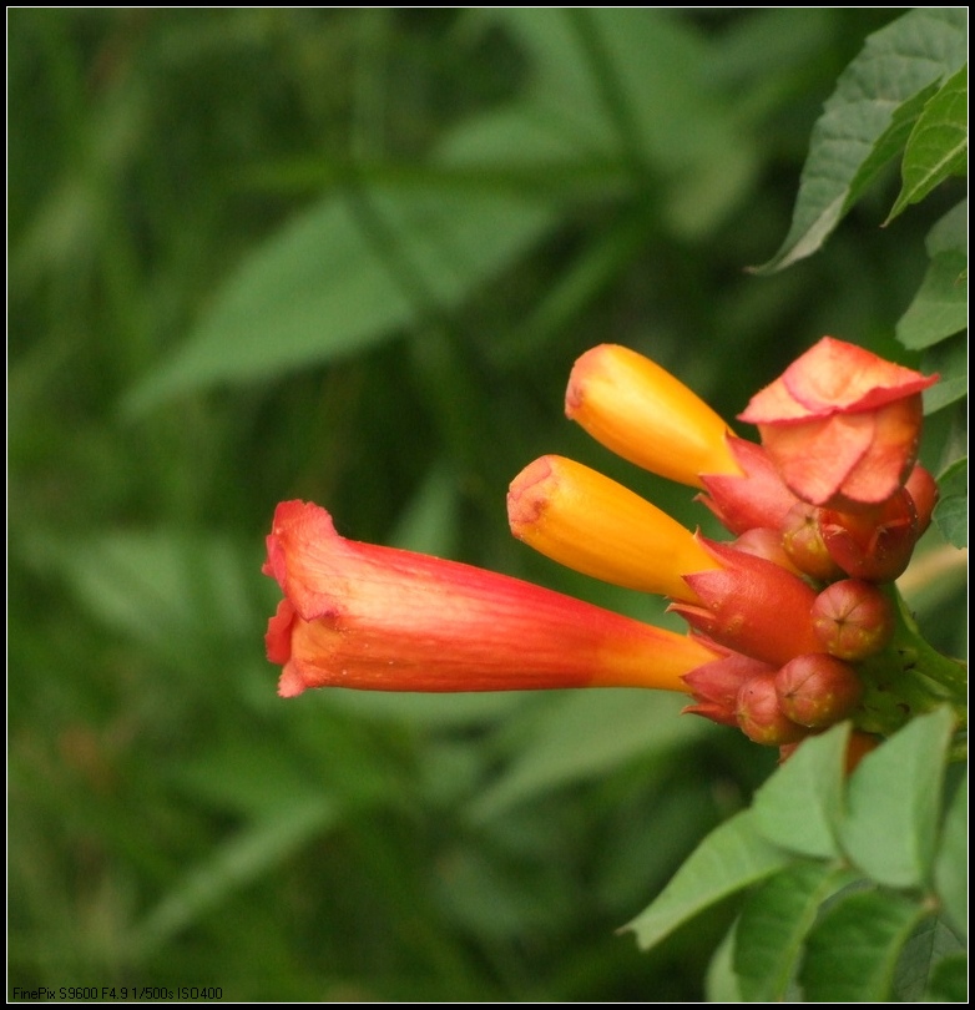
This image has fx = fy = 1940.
Input: I'm curious how long the flower tube seen at (443, 625) is. [m] Just the number.
Output: 0.059
